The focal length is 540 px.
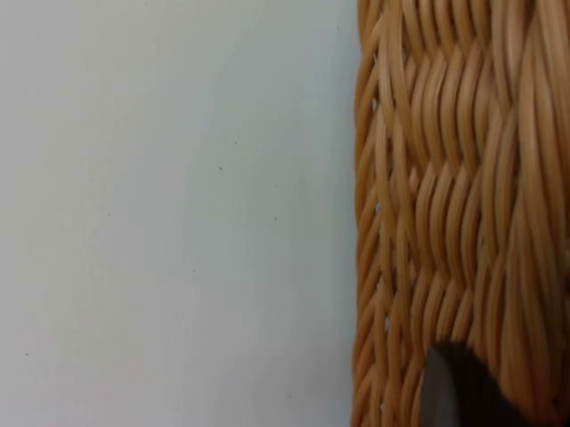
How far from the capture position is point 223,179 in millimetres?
251

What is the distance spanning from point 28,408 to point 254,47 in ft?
0.59

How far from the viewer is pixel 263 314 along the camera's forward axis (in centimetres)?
27.0

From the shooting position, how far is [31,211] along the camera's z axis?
0.684 ft

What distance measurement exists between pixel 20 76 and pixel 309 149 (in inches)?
5.22

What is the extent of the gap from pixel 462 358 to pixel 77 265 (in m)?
0.16

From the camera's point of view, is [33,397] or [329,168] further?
[329,168]

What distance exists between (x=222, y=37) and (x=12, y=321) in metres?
0.15

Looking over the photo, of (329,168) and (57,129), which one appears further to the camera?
(329,168)

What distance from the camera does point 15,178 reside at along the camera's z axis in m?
0.20

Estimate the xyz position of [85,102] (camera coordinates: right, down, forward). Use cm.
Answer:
(-8.0, -4.8, 21.6)

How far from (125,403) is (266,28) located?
180mm

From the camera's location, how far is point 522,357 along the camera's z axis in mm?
98

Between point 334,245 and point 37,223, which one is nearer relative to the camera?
point 37,223

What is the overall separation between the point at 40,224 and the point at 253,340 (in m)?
0.11

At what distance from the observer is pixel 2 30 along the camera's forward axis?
0.651ft

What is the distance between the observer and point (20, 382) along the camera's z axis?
211 millimetres

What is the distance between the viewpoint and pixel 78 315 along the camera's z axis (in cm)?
22.1

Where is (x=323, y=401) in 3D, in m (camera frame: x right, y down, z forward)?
(0.019, 0.094, 0.290)

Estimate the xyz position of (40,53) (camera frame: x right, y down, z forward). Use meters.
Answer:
(-0.093, -0.064, 0.206)

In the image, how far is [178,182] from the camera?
9.43 inches
